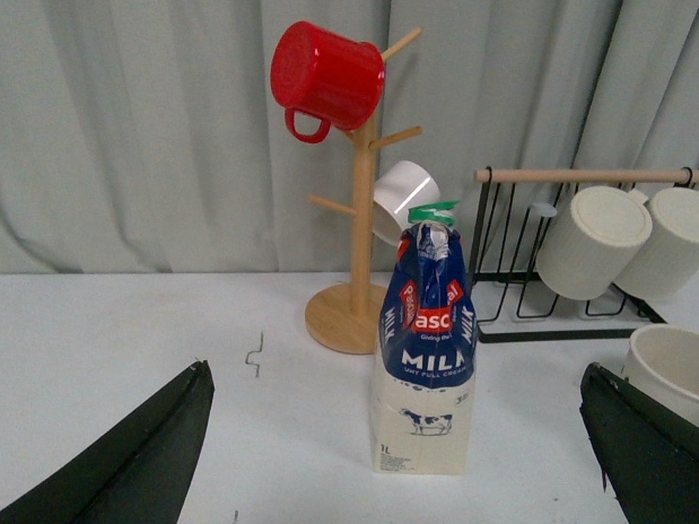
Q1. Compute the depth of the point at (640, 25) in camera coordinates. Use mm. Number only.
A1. 450

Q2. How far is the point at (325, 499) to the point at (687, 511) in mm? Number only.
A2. 311

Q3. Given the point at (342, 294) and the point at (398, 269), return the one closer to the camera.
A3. point at (398, 269)

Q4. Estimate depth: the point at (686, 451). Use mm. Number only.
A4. 72

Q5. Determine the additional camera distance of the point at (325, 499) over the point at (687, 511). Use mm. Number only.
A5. 267

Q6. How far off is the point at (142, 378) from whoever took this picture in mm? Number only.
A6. 449

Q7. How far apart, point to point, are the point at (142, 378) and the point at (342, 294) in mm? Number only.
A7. 239

